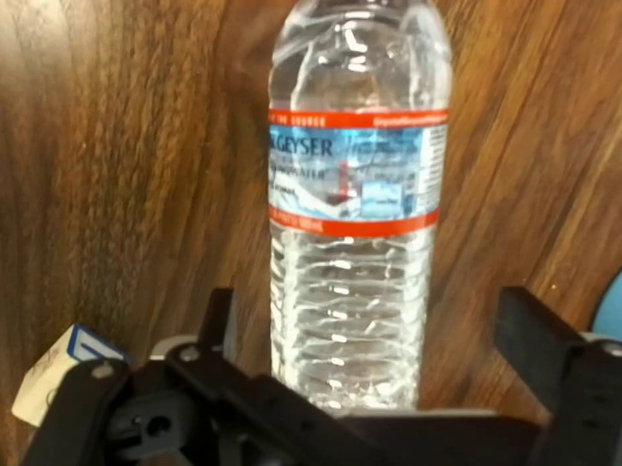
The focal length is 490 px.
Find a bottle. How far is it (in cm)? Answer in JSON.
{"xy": [361, 72], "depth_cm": 14.4}
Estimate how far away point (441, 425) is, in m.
0.094
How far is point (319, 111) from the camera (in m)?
0.147
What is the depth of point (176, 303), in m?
0.217
